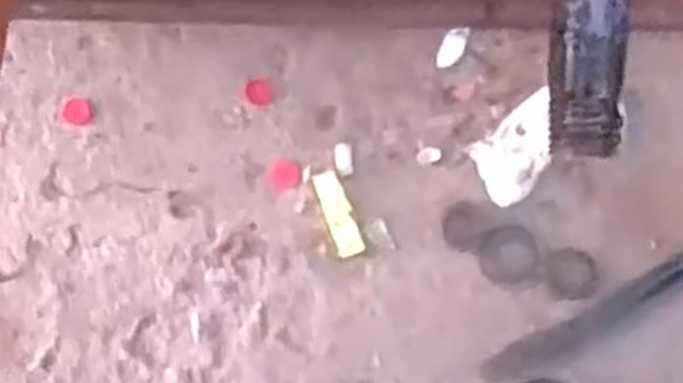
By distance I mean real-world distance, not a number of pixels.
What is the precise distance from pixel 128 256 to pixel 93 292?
34mm

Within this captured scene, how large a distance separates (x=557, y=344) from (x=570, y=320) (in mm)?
17

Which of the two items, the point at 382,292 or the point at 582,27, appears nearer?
the point at 582,27

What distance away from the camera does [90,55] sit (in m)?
0.70

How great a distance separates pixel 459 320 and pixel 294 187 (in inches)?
5.36

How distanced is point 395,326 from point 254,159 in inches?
5.60

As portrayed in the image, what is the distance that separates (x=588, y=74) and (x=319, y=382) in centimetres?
42.1

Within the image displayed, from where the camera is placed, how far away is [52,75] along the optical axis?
70.0cm

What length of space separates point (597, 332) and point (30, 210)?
14.81 inches

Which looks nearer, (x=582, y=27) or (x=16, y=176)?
(x=582, y=27)

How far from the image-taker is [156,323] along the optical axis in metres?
0.69

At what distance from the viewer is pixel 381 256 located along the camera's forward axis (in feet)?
2.25

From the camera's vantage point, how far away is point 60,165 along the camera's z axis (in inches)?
27.43

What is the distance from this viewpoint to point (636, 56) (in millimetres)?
673

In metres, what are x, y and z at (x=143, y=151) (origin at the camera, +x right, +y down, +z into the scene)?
(-0.131, -0.026, 0.693)

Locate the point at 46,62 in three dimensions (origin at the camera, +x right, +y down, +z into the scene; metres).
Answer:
(-0.199, -0.087, 0.702)

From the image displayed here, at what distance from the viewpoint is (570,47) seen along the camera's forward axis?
29.4 cm

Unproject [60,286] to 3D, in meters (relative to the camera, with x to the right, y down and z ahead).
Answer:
(-0.185, 0.063, 0.691)

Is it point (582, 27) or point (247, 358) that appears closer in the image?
point (582, 27)

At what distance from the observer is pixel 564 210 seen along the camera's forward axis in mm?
676

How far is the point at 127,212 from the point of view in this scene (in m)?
0.69
